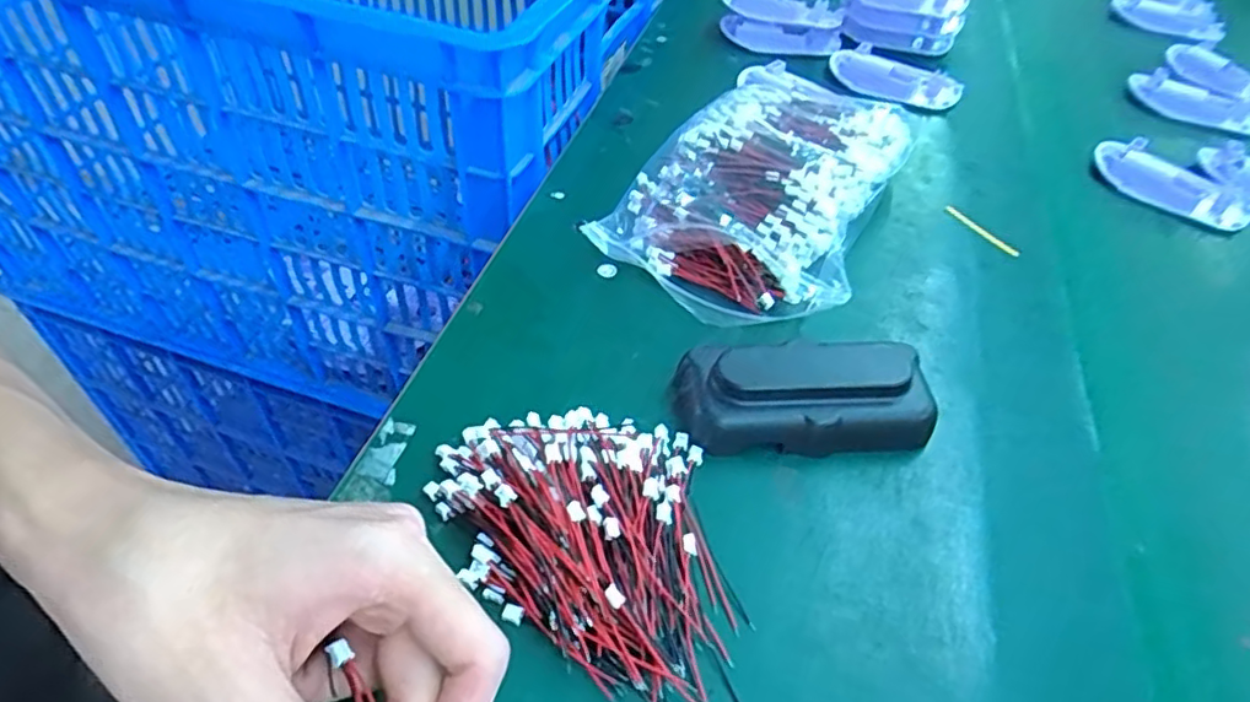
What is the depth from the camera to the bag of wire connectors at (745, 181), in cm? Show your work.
Opposite edges: (852, 96), (698, 319)
Actual span across the view ≈ 16.2 cm
Apparent span = √((852 − 698)² + (319 − 96)²) = 271 px
Focal length ≈ 720 px
Distance = focal length × actual span / apparent span = 720 × 16.2 / 271 = 43.0 cm
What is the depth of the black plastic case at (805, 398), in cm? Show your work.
Opposite edges: (671, 398), (933, 398)
Actual span across the view ≈ 11.3 cm
Apparent span = 933 − 671 = 262 px
Distance = focal length × actual span / apparent span = 720 × 11.3 / 262 = 31.1 cm
